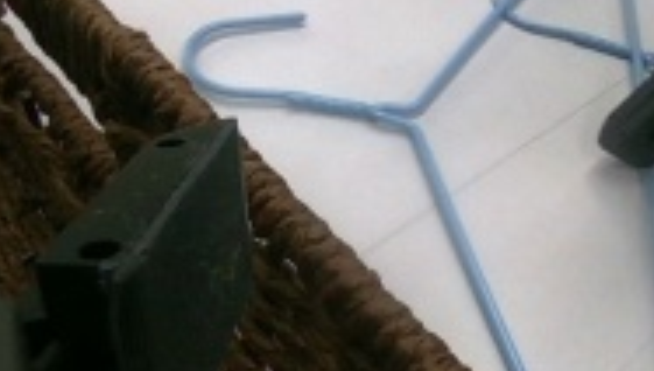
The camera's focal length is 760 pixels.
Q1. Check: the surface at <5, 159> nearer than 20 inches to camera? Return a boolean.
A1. True

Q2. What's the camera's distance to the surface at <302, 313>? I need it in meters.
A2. Roughly 0.140 meters.

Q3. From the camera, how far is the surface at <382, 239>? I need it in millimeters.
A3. Roughly 272 millimeters.

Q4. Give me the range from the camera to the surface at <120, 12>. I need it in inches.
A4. Roughly 13.6 inches.

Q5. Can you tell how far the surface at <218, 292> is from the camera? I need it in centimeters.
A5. Roughly 10.1 centimeters.

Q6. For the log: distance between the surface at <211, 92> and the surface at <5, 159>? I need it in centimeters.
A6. Roughly 7.9 centimeters.

